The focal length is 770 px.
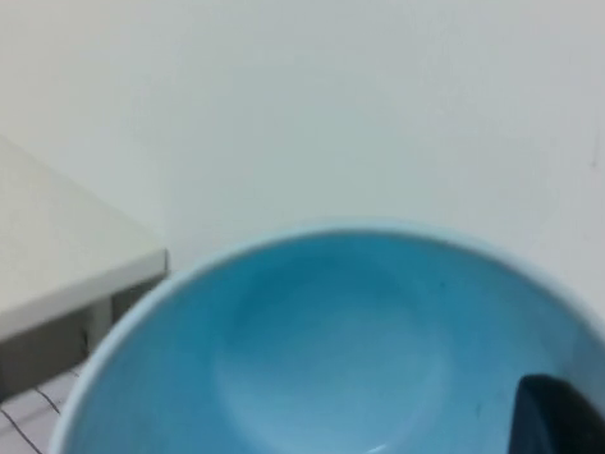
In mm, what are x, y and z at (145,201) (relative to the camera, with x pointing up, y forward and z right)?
(25, 761, -156)

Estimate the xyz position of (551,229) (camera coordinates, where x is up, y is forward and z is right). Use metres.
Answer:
(-0.001, 0.476, 0.150)

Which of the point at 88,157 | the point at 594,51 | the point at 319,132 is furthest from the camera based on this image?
the point at 88,157

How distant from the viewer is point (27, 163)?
87.3 centimetres

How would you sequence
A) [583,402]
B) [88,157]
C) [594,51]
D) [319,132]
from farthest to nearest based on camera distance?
[88,157]
[319,132]
[594,51]
[583,402]

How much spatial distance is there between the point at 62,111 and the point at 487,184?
48.9 centimetres

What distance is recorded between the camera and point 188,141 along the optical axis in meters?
0.68

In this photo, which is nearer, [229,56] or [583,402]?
[583,402]

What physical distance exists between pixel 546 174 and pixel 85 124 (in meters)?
0.49

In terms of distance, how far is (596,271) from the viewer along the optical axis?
0.47m

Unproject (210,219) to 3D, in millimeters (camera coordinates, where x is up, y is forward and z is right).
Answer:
(7, 701, -84)

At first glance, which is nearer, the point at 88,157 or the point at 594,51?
the point at 594,51

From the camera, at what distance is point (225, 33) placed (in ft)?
1.99

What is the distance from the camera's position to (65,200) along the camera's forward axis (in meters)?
0.81

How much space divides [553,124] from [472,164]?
0.197 feet

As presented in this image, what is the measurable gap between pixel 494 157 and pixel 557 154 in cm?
4.0

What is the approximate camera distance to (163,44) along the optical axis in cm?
66.0

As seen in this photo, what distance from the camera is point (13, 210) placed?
782mm

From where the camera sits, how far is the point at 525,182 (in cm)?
47.8

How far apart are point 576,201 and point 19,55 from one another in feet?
2.00

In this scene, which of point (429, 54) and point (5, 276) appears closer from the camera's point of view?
point (429, 54)

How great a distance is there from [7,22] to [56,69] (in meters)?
0.09

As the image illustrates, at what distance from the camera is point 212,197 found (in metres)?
0.69
